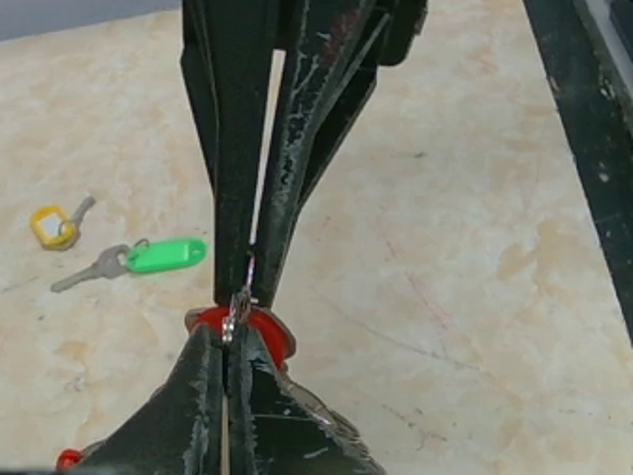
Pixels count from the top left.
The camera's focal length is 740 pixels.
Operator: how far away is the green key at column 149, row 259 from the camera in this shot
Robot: That's 42.8 cm.
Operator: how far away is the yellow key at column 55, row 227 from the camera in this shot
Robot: That's 46.9 cm.
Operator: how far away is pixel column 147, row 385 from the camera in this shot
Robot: That's 36.2 cm.
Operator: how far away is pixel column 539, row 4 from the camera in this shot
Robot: That's 59.4 cm.
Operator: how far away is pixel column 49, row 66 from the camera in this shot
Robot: That's 66.4 cm.
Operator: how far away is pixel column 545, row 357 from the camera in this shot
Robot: That's 34.2 cm.
